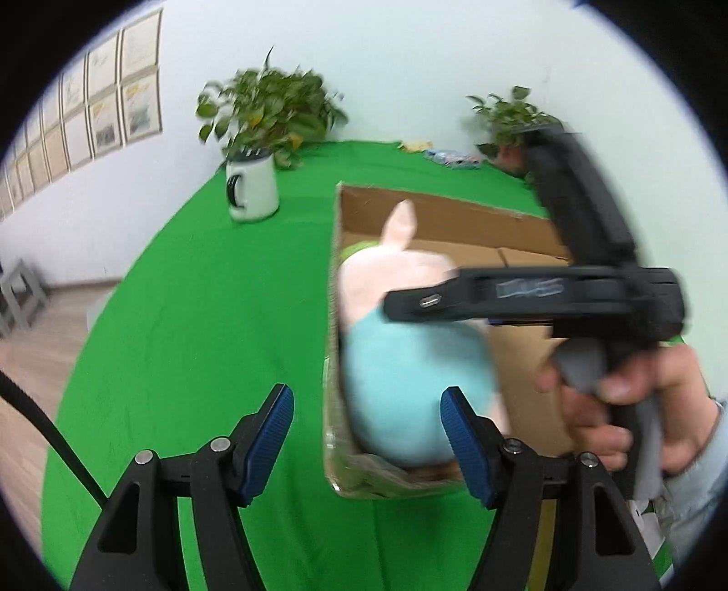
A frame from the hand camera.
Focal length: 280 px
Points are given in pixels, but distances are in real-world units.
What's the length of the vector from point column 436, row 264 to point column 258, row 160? 0.373m
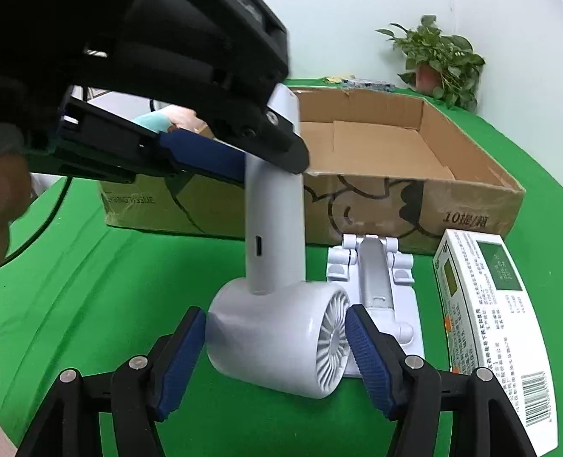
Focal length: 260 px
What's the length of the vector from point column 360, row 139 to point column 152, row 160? 0.368m
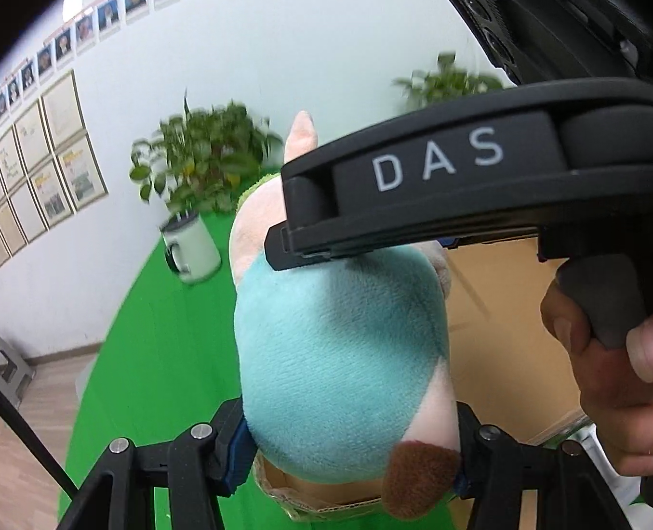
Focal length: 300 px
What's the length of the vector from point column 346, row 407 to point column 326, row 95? 1.172m
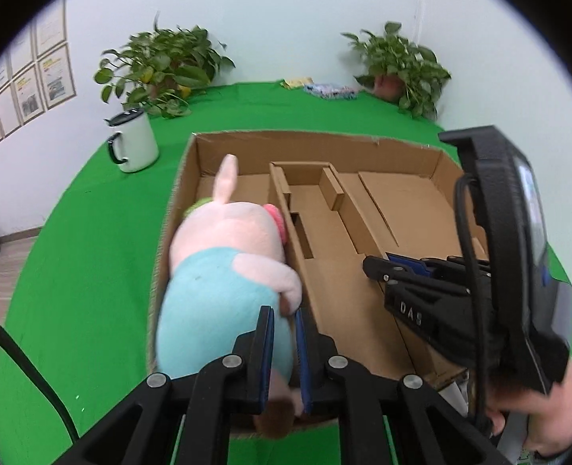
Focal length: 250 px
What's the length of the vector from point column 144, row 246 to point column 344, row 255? 0.249m
